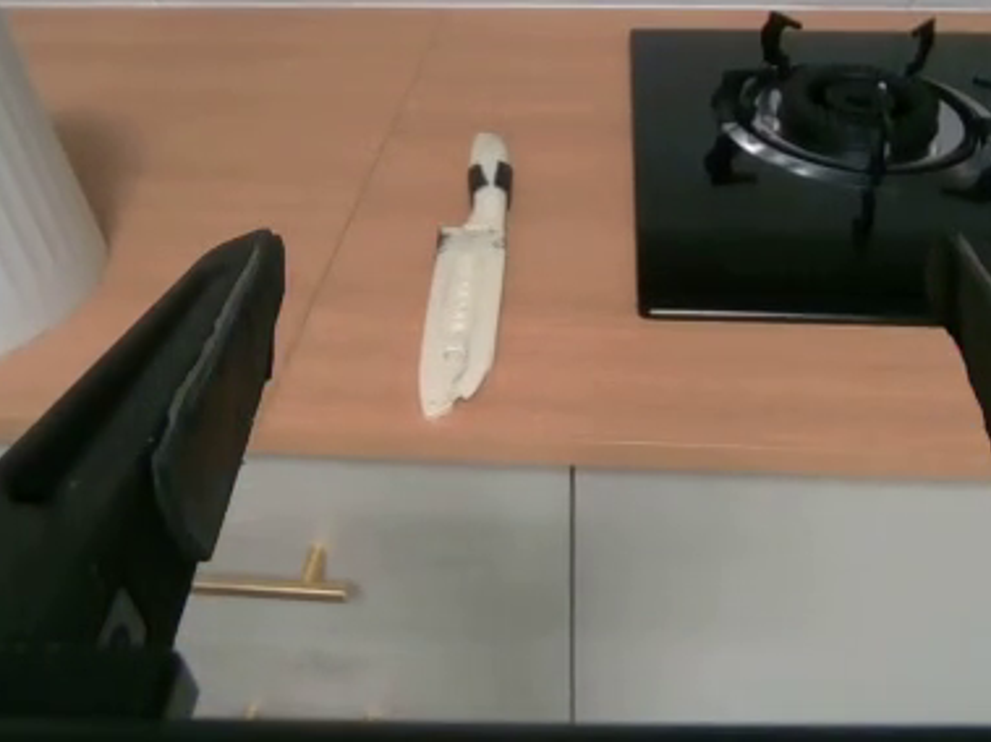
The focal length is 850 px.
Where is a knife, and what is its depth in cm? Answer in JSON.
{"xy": [466, 286], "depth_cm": 47.7}
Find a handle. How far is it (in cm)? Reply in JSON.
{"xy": [241, 586], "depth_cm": 49.3}
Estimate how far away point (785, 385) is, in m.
0.42
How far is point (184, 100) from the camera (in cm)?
69.3
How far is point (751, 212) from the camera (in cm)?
54.0
